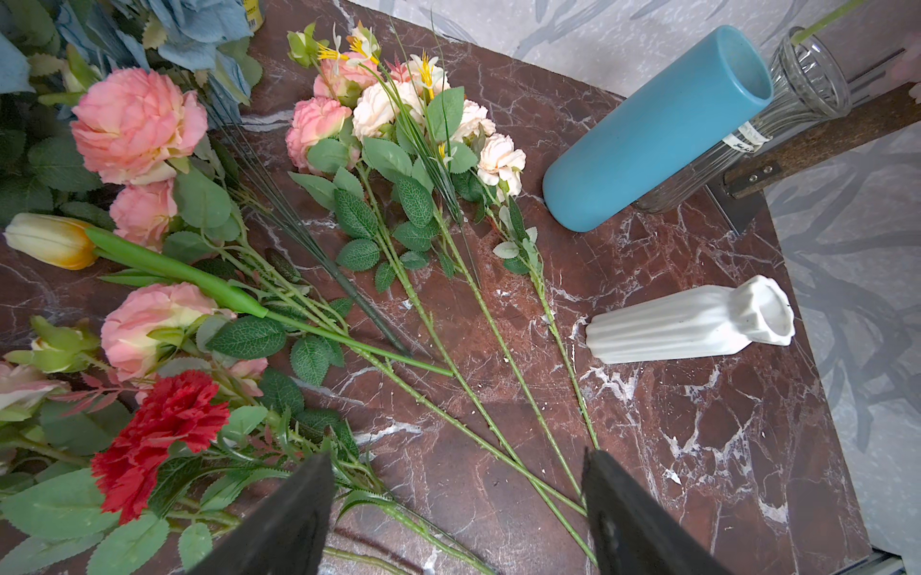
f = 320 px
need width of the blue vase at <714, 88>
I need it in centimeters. Probably around 8.2 cm.
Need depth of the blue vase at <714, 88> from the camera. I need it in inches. Its depth is about 10.0 in.
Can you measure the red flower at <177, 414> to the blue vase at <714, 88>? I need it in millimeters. That's roughly 423 mm.
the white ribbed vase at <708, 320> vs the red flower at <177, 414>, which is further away The more distant is the white ribbed vase.
